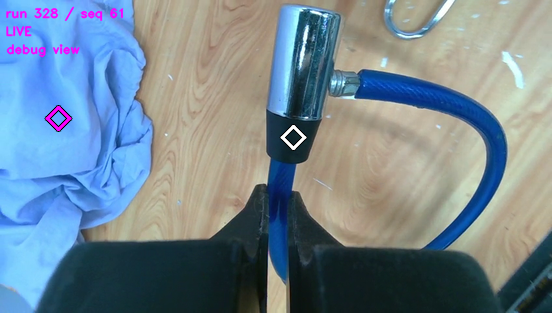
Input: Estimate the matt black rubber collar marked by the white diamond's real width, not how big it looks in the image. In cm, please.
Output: 1.9 cm
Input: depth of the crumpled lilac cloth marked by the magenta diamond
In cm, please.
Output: 26.3 cm
